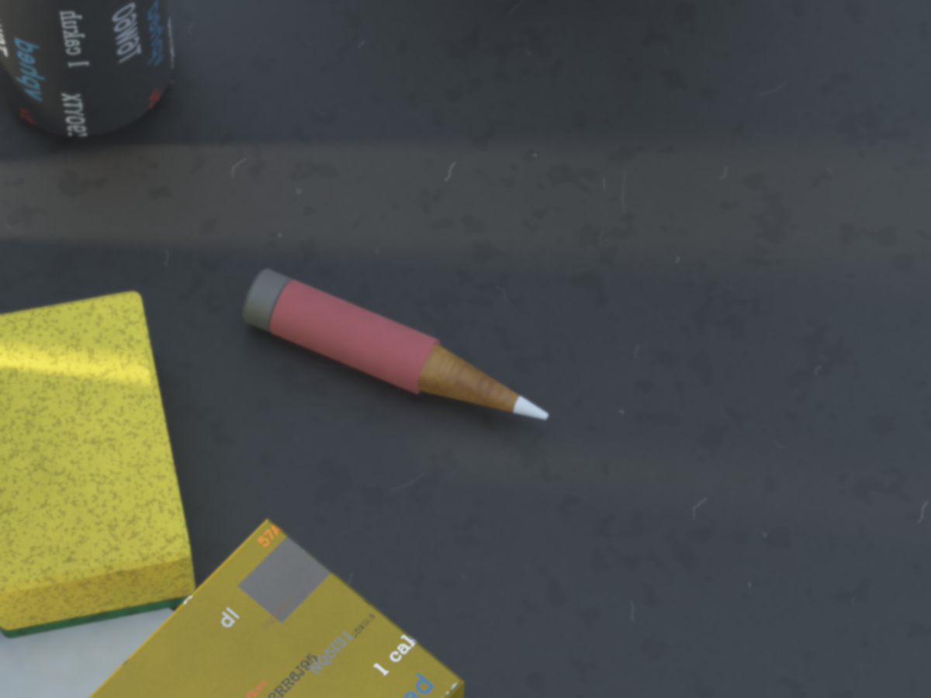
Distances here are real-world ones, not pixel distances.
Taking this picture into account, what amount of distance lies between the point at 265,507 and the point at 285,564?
0.624 feet

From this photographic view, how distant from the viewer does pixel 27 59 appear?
3.079 ft

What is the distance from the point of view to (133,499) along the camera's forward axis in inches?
34.56

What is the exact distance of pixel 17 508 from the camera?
0.875 meters

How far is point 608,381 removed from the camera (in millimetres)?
944

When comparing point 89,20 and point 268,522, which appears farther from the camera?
point 89,20

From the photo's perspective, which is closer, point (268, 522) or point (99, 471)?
point (268, 522)

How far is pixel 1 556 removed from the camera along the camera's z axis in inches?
34.17

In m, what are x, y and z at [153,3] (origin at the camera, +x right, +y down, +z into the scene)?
(-0.100, -0.110, 0.936)

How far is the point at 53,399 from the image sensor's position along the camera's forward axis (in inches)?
35.14

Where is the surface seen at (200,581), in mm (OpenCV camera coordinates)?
(-82, 72, 907)

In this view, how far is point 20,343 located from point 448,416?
0.138 meters

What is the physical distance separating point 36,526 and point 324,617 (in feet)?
0.578

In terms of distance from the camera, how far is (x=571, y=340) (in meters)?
0.950

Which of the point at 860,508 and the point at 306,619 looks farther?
the point at 860,508

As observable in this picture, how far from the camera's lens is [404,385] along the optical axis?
0.930 metres

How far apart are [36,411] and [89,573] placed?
0.056 m
